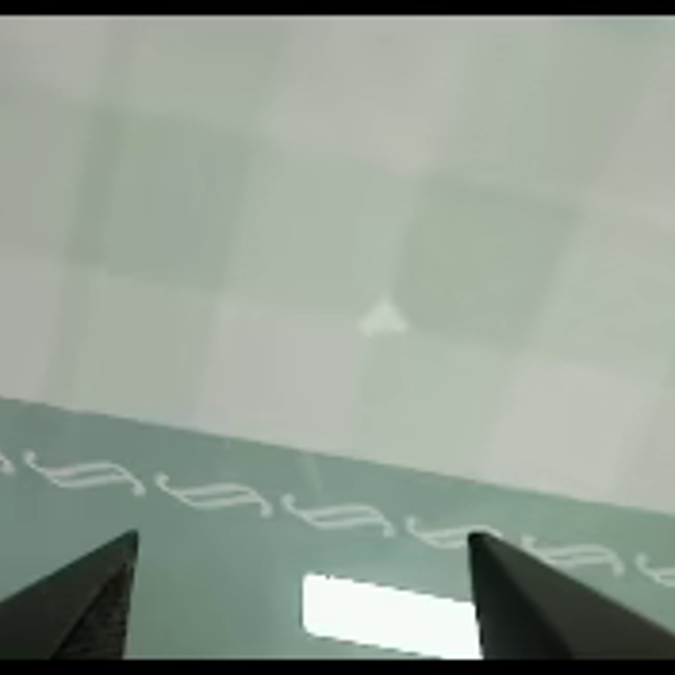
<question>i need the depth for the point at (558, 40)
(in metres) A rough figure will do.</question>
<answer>0.21 m</answer>
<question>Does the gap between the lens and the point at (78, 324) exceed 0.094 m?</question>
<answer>yes</answer>
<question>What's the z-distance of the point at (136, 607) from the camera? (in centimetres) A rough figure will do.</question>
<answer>27 cm</answer>
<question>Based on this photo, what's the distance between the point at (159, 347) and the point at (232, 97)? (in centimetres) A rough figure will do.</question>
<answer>7 cm</answer>
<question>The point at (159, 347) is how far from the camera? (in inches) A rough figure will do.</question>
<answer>9 in</answer>
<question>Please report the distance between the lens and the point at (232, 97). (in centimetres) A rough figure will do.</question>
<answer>21 cm</answer>
